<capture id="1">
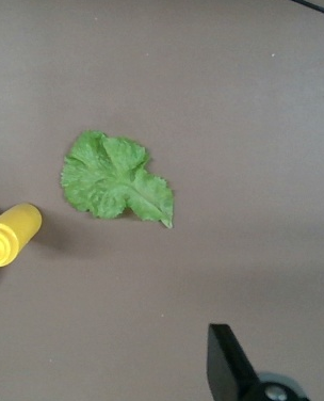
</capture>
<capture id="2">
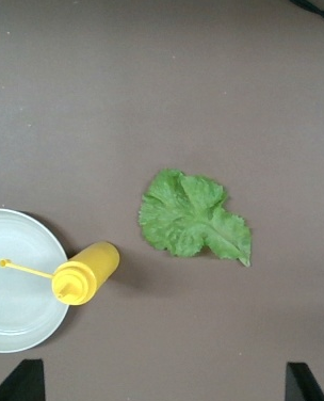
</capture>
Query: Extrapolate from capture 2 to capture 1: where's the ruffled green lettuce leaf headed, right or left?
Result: left
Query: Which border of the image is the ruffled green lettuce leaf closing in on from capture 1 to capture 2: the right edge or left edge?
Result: right edge
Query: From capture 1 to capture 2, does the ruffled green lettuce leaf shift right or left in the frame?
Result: right
